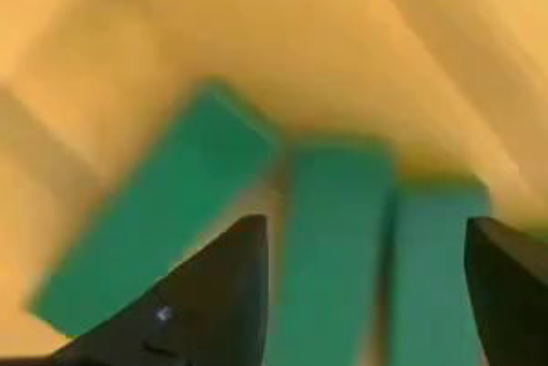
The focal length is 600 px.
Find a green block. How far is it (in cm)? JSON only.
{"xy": [218, 147], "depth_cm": 14.8}
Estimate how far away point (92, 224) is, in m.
0.153
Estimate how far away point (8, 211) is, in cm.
16.1
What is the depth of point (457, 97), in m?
0.154
